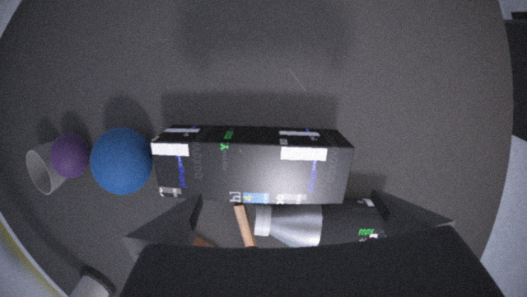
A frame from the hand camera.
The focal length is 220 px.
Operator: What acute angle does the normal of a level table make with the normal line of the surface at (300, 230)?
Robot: 36°
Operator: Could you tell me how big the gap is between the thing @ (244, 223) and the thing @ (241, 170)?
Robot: 2.7 centimetres
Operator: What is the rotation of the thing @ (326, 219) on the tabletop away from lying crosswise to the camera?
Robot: 7°
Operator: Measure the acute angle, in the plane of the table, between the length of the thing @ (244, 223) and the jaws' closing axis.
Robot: 82°
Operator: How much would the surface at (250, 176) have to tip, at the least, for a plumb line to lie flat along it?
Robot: 90°
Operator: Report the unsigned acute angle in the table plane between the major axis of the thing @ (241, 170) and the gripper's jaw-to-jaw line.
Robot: 2°
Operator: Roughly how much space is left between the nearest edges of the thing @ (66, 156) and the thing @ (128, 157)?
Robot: 3.1 centimetres
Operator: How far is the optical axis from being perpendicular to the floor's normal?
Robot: 69°
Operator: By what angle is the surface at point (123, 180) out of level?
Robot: 37°
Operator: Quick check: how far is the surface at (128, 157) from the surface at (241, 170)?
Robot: 9.5 centimetres
